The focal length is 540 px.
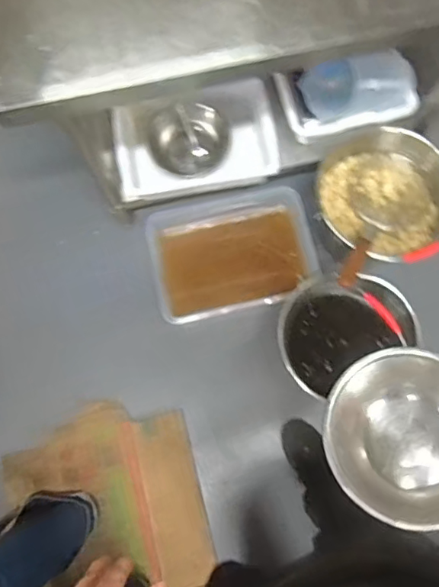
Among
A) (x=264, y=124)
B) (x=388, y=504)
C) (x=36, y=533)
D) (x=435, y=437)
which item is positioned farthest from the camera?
(x=264, y=124)

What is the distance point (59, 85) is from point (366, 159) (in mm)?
794

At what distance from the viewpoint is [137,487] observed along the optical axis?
1.340 metres

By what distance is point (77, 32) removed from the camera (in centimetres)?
78.3

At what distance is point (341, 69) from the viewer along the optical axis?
111.5cm

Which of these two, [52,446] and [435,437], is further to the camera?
[52,446]

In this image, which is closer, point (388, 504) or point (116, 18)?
point (388, 504)

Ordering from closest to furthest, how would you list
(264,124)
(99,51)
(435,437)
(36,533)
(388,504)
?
1. (388,504)
2. (435,437)
3. (99,51)
4. (36,533)
5. (264,124)

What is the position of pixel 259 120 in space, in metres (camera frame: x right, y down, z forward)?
(0.097, -0.418, 1.284)

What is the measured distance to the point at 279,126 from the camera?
4.122 ft

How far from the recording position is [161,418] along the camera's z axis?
4.506 ft

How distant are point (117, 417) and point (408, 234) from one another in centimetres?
82.9

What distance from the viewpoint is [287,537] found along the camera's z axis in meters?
1.310

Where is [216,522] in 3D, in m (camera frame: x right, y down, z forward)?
(-0.007, 0.540, 1.330)

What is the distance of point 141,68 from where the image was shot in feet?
2.551

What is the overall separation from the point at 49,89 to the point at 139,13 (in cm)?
17.8

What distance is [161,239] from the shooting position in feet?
4.509

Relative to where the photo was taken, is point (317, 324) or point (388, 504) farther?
point (317, 324)

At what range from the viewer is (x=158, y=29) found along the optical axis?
30.67 inches

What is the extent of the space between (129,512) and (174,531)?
114mm

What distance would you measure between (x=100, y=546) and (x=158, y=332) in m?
0.508

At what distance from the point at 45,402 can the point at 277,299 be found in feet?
2.118

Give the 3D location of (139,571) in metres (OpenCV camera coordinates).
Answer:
(-0.182, 0.634, 1.296)
